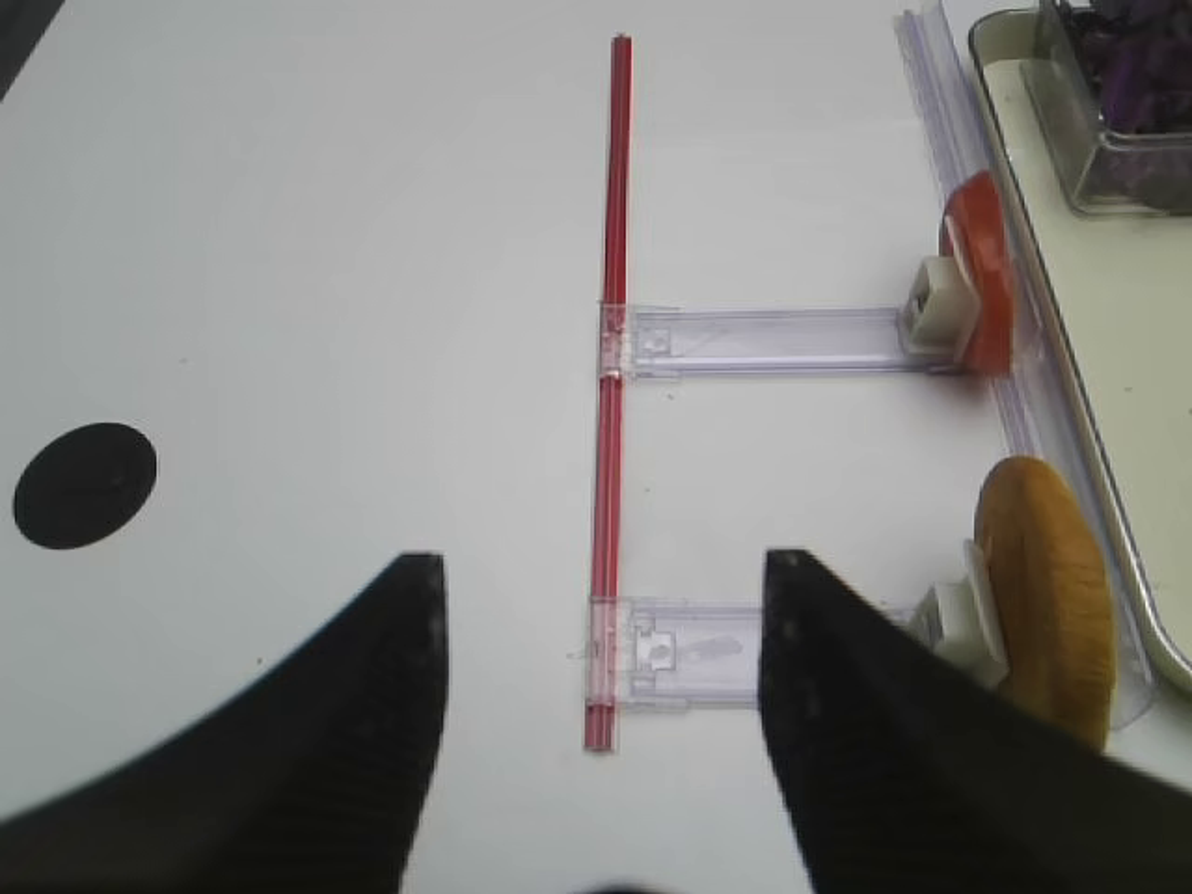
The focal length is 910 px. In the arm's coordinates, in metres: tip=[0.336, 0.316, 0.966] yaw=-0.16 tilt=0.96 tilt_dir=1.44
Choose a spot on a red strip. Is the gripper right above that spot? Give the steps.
Red strip: pixel (609, 442)
Going straight down, the gripper lands at: (628, 851)
Gap right in the image ≈ -0.004 m
Gap up in the image ≈ 0.154 m
Image right, in the arm's axes = (cos(yaw), sin(yaw)) = (cos(-0.16), sin(-0.16)) = (0.987, -0.159)
Image up, in the arm's axes = (-sin(yaw), cos(yaw)) = (0.159, 0.987)
Move = gap right × image right + gap up × image up = -0.004 × (0.987, -0.159) + 0.154 × (0.159, 0.987) = (0.021, 0.153) m
Goal = tip + move = (0.336, 0.316) + (0.021, 0.153) = (0.357, 0.469) m
Distance to move = √(0.021² + 0.153²) = 0.154 m
Lined up (within 0.02 m)? 0.154 ≥ 0.02, so no
